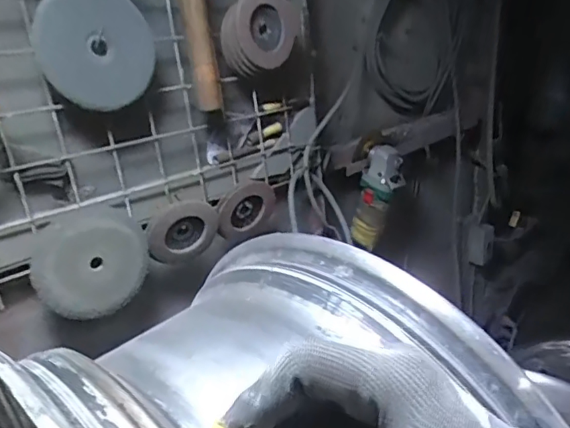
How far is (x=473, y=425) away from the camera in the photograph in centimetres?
21.3

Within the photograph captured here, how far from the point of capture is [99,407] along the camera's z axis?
280 millimetres

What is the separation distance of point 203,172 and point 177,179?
45mm

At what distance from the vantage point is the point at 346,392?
8.40 inches

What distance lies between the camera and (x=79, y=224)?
1.938 feet

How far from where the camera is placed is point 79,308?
1.977 feet

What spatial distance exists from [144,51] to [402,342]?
0.427 metres

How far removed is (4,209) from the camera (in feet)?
1.861

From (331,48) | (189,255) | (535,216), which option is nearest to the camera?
(189,255)

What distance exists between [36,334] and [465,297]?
1045 mm

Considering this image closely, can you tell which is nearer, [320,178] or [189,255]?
[189,255]

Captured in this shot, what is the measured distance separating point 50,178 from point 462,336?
448 millimetres

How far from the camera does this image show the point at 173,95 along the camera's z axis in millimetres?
646

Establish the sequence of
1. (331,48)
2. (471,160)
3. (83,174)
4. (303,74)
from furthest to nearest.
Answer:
(471,160), (331,48), (303,74), (83,174)

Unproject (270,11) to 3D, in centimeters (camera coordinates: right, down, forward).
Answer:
(-1.6, -24.2, 65.3)

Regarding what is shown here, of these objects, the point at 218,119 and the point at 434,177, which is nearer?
the point at 218,119

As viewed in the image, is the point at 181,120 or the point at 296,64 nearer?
the point at 181,120

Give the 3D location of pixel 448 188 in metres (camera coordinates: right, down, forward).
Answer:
(0.340, -0.054, 1.071)

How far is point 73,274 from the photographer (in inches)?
23.34

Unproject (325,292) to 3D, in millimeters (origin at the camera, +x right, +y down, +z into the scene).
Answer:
(29, 57, 374)

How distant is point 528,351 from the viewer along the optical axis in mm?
1329

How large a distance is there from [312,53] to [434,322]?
0.538 meters

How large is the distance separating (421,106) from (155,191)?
2.029 feet
